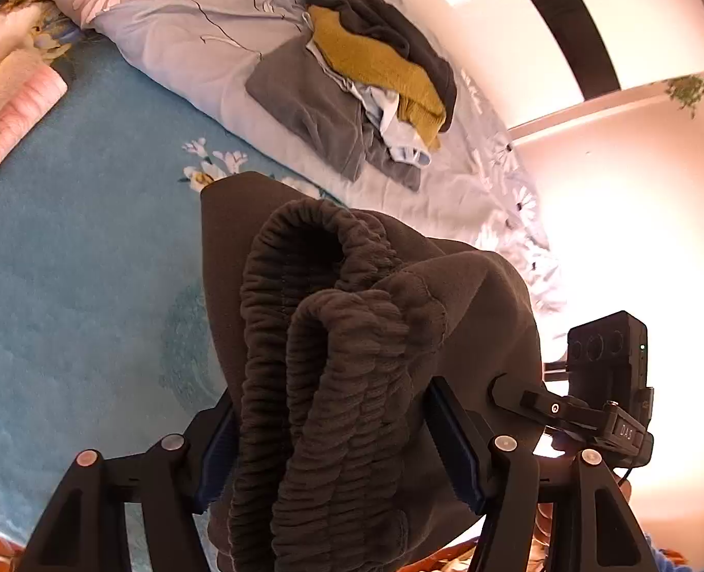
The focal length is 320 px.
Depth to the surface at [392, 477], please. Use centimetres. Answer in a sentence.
Relative to the camera, the surface at [392, 477] sits at a depth of 8.7 centimetres.
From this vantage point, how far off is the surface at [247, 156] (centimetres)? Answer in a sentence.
Along the camera's viewing axis, the surface at [247, 156] is 36.0 centimetres out.
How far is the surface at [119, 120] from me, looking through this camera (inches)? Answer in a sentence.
The camera sees the surface at [119, 120] at a depth of 9.9 inches.
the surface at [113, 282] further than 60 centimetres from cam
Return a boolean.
False
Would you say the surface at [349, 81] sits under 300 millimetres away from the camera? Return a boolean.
False
